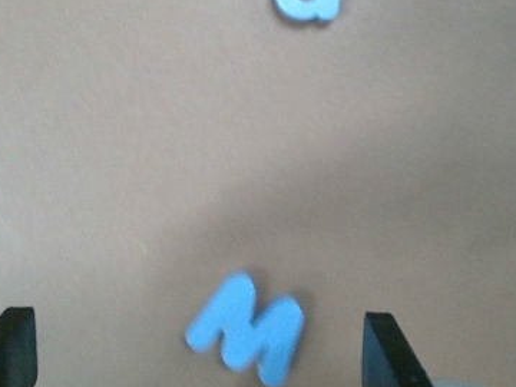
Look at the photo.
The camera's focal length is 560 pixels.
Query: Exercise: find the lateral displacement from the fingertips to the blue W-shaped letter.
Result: 22 millimeters right
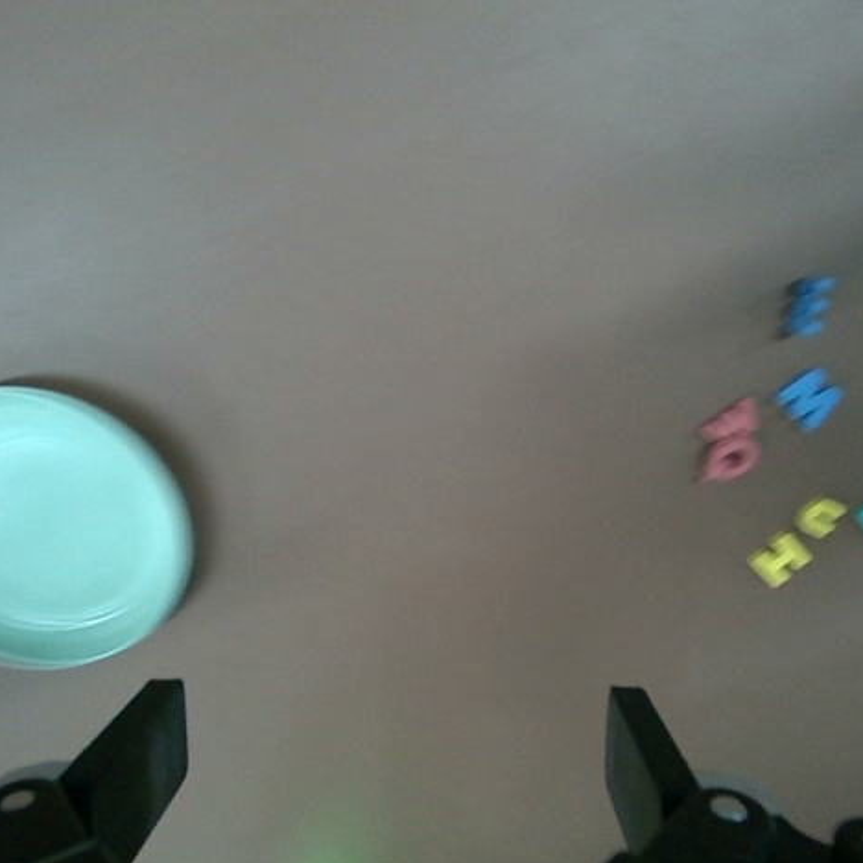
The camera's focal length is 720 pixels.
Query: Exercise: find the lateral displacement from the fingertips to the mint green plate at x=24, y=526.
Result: 272 millimeters left
